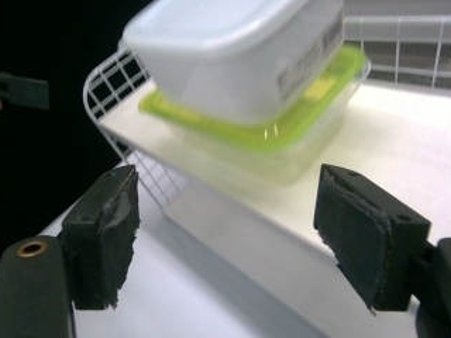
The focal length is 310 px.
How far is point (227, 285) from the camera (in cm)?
39.3
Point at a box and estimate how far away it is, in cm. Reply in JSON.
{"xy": [233, 54], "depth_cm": 15.1}
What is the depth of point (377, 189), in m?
0.082
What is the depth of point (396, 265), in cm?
6.9
